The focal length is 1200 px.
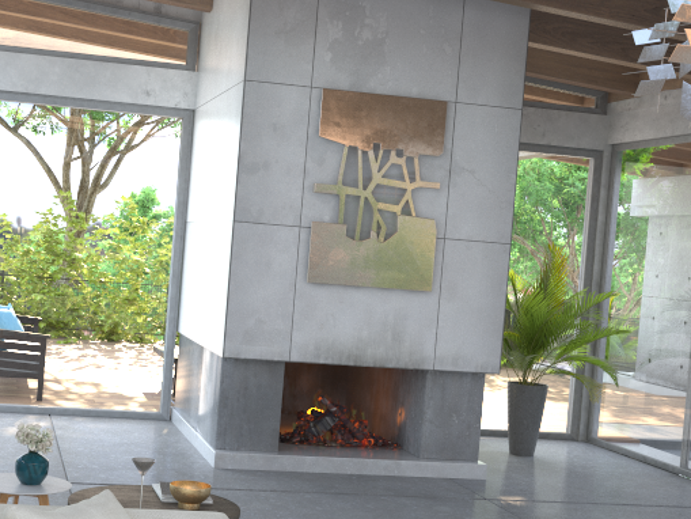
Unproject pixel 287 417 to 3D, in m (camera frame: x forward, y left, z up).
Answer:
(10.31, 0.50, -1.36)

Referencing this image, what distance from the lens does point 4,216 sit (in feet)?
32.4

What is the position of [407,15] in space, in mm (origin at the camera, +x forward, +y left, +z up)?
(8571, -430, 1710)

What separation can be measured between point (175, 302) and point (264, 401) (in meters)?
2.09

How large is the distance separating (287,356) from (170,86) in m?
3.01

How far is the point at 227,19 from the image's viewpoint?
9.05m

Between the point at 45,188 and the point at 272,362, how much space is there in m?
2.83

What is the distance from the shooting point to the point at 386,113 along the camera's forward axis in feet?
27.9

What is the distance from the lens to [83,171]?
33.0 ft

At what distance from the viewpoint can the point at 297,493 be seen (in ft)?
25.1

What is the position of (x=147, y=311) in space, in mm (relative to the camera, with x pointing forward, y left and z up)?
(10241, 1704, -449)

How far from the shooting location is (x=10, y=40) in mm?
9856

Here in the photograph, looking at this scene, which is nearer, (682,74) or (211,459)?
(682,74)

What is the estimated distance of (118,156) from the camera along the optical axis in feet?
33.3

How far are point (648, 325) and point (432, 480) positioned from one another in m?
2.91

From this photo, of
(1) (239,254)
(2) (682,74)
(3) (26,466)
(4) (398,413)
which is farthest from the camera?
(4) (398,413)

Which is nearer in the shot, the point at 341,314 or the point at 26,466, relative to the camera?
the point at 26,466

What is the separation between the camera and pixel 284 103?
27.3 feet

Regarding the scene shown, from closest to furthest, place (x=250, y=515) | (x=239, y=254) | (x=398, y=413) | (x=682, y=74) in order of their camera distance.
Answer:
1. (x=682, y=74)
2. (x=250, y=515)
3. (x=239, y=254)
4. (x=398, y=413)

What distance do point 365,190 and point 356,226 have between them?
26cm

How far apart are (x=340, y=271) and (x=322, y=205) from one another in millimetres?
471

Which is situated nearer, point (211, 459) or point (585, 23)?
point (211, 459)

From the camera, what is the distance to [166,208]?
1027 centimetres
